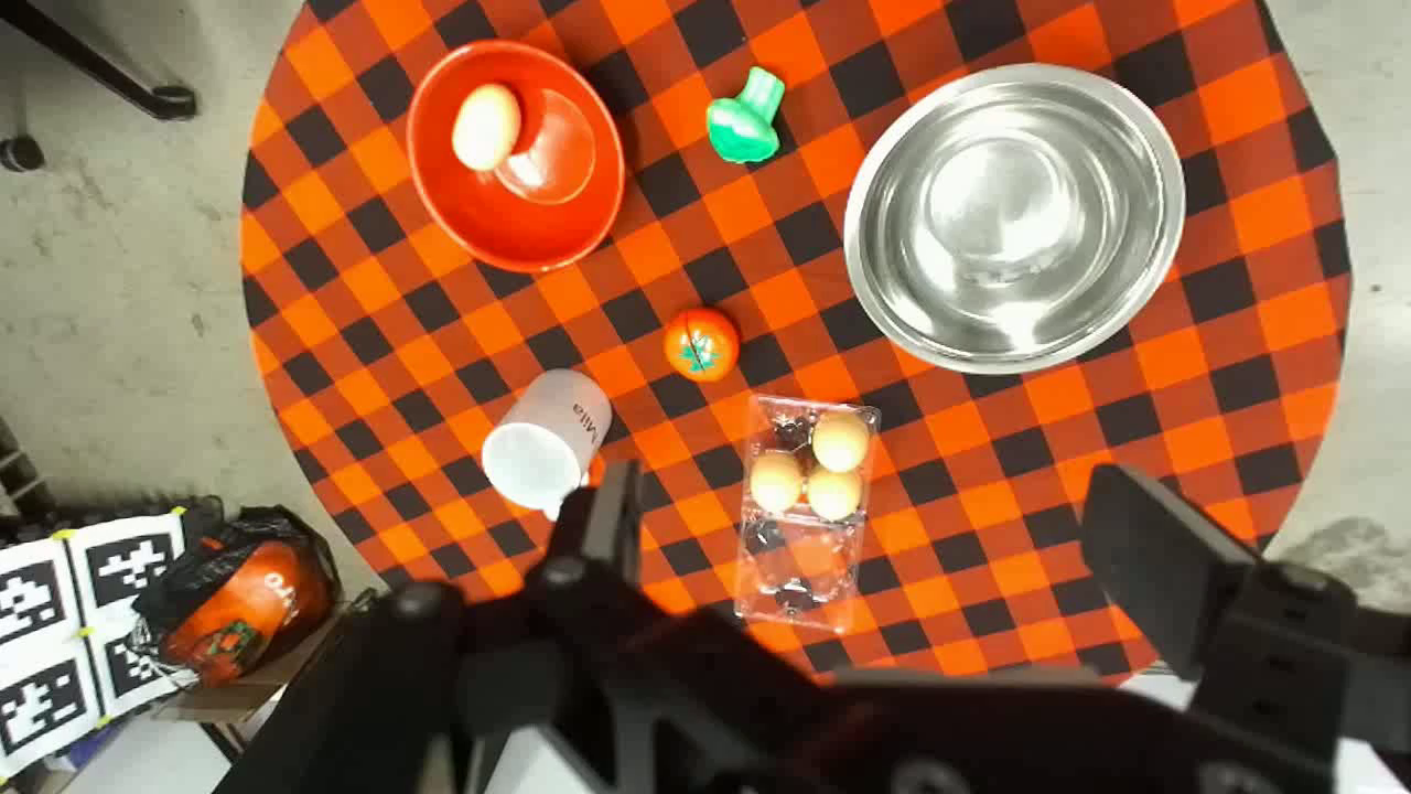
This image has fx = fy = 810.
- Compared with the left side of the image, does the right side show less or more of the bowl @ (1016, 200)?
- more
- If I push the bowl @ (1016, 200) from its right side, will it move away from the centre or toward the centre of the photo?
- toward the centre
